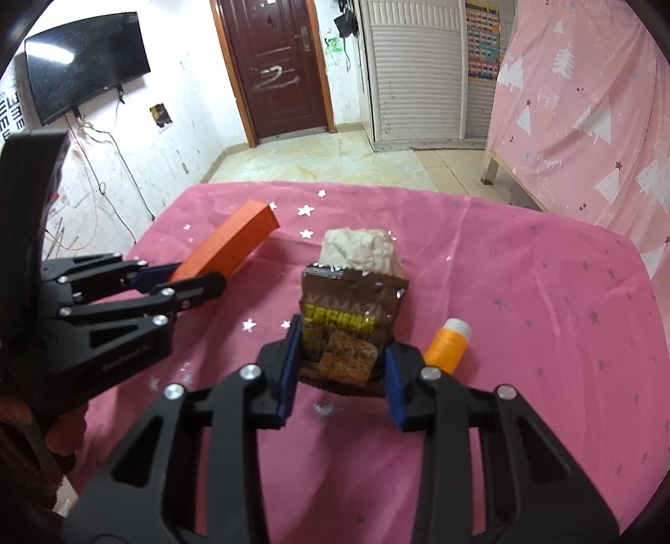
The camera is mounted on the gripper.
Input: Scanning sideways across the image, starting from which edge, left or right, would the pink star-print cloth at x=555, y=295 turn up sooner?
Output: Right.
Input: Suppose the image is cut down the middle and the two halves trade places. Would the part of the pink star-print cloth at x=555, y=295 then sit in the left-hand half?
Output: Yes.
